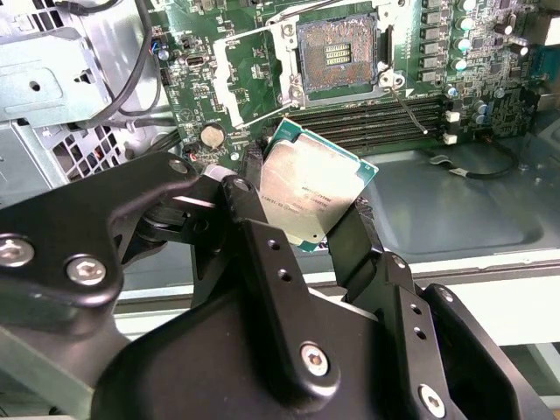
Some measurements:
Point (491, 286) is less than 20 inches from camera, true? (yes/no) Answer: Yes.
Find out if point (71, 223) is farther than 5 inches from the camera
(yes/no) Answer: No.
Is the gap between the camera and point (142, 283) smaller than 3.6 inches? (yes/no) Answer: No.
does point (373, 124) sit further than 7.2 inches away from the lens
(yes/no) Answer: Yes.
Is it the case that point (442, 125) is closer to the camera than point (327, 176)? (yes/no) Answer: No.
Next, the distance between point (373, 124) and point (71, 223). (in inches) Tell me briefly. Answer: The distance is about 10.6 inches.
Say how far point (327, 176) is from point (142, 283). (in inches) Tell me briefly. Answer: Best guess: 5.5 inches.
